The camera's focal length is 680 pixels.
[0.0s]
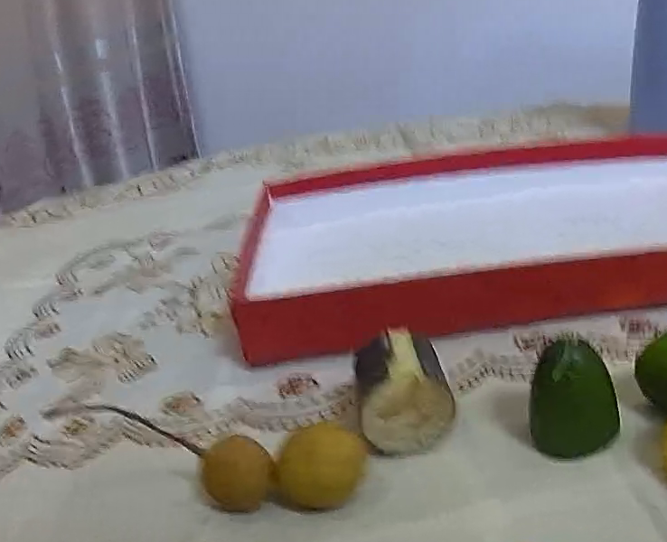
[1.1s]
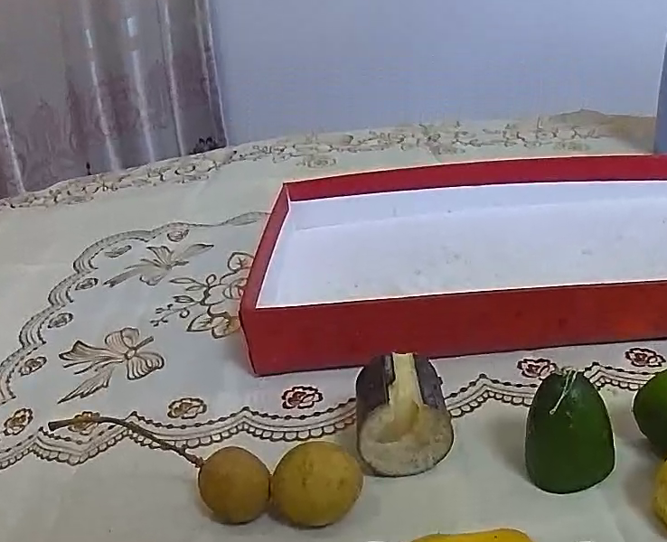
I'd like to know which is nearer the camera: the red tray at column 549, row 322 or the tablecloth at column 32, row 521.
The tablecloth
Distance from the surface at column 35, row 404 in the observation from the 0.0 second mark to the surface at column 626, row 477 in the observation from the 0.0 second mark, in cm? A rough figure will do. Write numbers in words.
Twenty-eight centimetres
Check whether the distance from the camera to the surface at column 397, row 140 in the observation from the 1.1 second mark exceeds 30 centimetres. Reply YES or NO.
YES
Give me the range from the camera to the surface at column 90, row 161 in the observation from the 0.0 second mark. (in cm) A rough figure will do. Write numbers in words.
One hundred twenty-seven centimetres
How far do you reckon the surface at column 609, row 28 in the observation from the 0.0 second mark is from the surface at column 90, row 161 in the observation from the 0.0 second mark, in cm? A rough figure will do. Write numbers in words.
One hundred two centimetres
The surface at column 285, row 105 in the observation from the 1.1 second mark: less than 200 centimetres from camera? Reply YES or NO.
YES
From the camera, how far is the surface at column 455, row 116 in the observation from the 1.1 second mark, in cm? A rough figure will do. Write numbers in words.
One hundred thirty-one centimetres
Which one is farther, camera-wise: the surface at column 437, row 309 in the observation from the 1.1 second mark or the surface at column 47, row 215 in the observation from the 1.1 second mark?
The surface at column 47, row 215 in the observation from the 1.1 second mark
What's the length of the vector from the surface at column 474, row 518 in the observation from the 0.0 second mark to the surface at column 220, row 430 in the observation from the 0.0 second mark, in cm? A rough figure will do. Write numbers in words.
Twelve centimetres
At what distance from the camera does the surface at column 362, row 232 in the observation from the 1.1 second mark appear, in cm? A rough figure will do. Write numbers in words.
Forty-five centimetres
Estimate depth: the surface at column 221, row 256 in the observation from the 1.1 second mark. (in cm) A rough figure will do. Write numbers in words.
Forty-six centimetres
